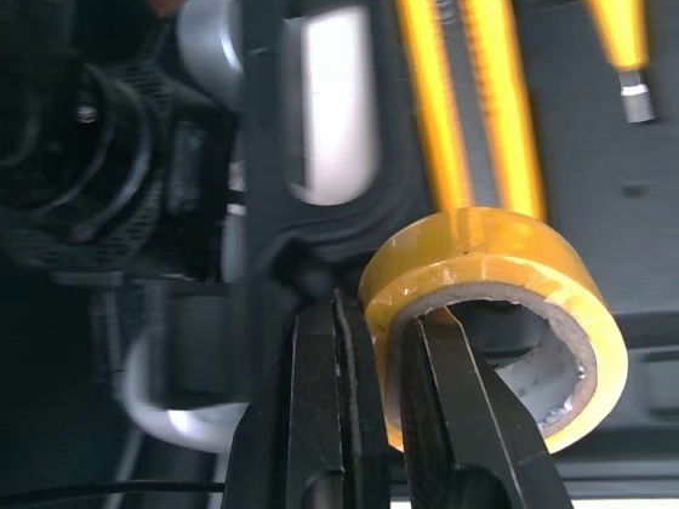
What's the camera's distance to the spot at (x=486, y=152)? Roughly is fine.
about 133 mm
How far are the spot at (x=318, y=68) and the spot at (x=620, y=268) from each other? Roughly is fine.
about 111 mm
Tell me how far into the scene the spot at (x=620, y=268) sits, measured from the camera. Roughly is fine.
about 119 mm
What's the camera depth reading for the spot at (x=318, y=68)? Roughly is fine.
about 161 mm
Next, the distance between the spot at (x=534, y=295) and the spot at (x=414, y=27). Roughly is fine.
about 105 mm
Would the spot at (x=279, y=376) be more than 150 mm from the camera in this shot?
nope
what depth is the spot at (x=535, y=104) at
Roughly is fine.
about 132 mm
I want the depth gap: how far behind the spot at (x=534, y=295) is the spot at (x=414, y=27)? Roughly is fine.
about 73 mm
